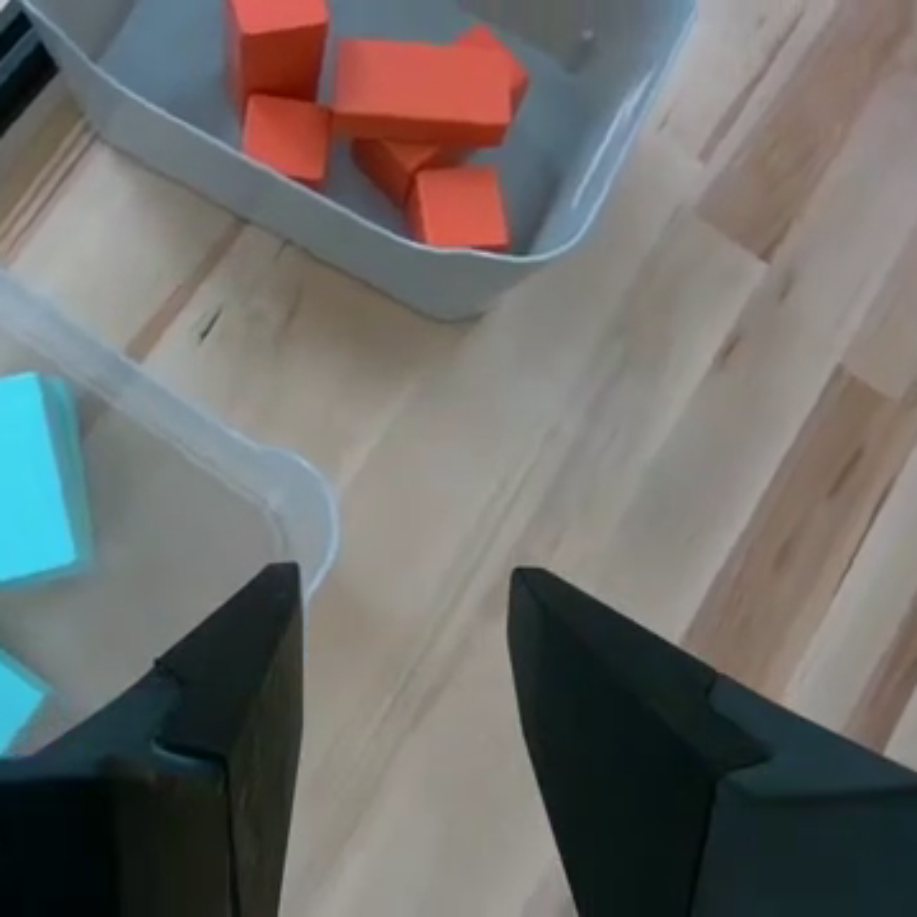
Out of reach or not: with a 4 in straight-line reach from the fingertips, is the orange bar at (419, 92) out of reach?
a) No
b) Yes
b) Yes
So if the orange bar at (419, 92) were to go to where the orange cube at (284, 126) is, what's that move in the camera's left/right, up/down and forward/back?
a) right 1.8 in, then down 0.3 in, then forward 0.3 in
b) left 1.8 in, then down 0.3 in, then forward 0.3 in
b) left 1.8 in, then down 0.3 in, then forward 0.3 in
